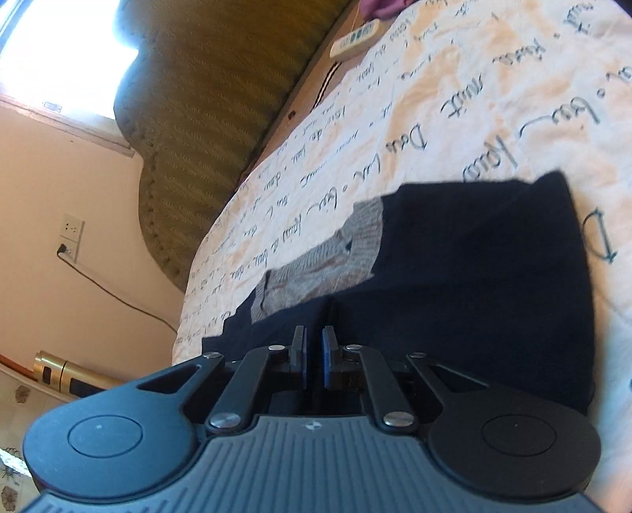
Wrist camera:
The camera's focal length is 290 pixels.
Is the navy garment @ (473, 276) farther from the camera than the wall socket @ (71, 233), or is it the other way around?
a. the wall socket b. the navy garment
a
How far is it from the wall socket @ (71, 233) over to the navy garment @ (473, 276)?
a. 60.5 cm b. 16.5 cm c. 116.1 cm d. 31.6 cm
c
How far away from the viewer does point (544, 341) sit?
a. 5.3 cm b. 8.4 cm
b
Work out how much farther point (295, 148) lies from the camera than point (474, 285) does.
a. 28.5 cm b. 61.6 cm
a
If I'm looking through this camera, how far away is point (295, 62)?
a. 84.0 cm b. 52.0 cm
a
